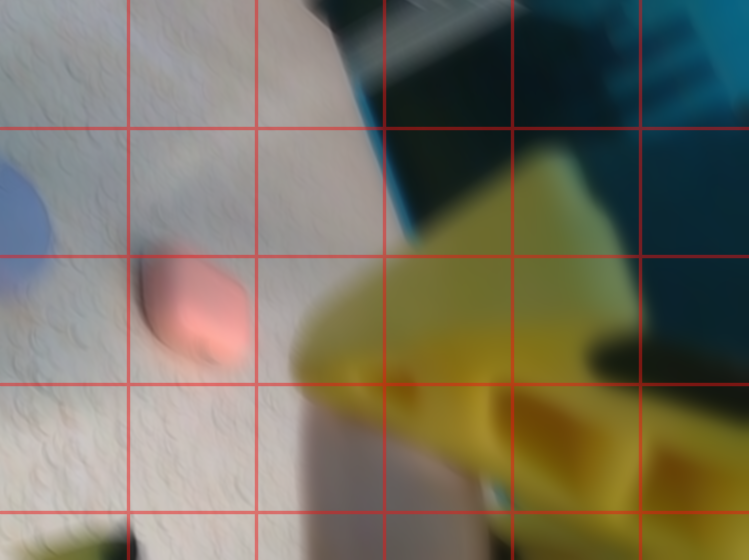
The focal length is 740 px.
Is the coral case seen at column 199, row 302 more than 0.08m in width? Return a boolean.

False

